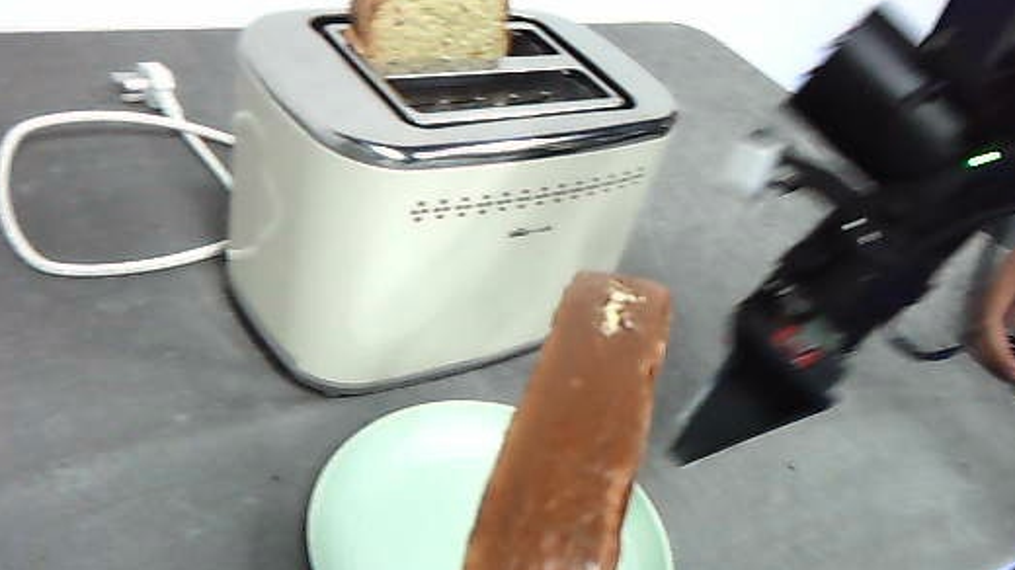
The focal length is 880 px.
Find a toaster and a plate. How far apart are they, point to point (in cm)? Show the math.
Toaster: at (420, 209), depth: about 45.0 cm
Plate: at (399, 492), depth: about 50.0 cm
Gap in the image plane: about 15.0 cm
Depth gap = 50.0 - 45.0 = 5.0 cm
Total distance = sqrt(gap in the image plane^2 + depth gap^2) = sqrt(15.0^2 + 5.0^2) = 15.8 cm
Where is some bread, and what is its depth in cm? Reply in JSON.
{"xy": [424, 6], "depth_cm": 49.4}
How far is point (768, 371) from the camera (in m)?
0.459
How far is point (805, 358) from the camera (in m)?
0.447
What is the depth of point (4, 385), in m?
0.489
